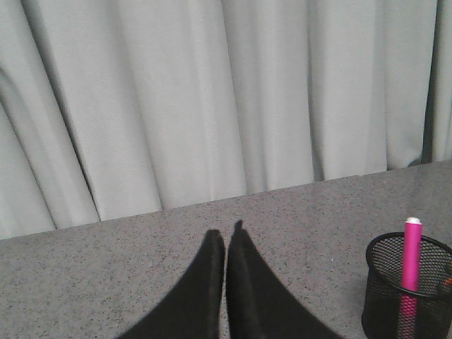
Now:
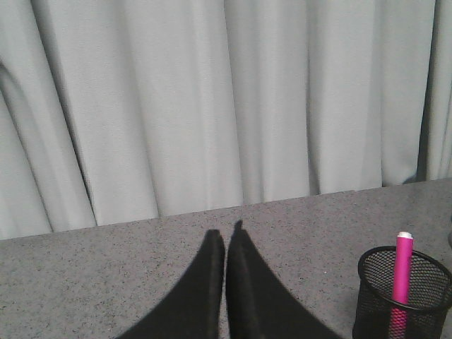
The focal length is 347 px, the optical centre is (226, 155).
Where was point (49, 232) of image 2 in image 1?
[52, 229]
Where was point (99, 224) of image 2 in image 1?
[102, 219]
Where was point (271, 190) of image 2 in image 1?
[275, 178]
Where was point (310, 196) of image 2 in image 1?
[314, 183]
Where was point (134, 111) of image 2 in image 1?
[132, 104]
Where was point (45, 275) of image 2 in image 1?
[50, 272]
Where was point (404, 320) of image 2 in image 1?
[414, 307]
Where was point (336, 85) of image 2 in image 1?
[338, 69]
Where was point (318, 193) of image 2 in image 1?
[322, 180]
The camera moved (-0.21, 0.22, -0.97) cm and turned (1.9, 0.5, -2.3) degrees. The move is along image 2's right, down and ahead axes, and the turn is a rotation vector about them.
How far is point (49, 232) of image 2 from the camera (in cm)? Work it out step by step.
Match in image 1: (52, 229)
Lens distortion: small
With the camera's turn undone = (52, 229) rotated by (-1.9, -0.5, 2.3) degrees = (44, 234)
Parallax in x = 44 - 49 = -5 px, too small to triangulate
Depth by eye: about 59.5 cm
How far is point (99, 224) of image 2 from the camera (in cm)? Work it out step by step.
Match in image 1: (102, 219)
Lens distortion: small
With the camera's turn undone = (102, 219) rotated by (-1.9, -0.5, 2.3) degrees = (95, 226)
Parallax in x = 95 - 99 = -4 px, too small to triangulate
Depth by eye: about 60.6 cm
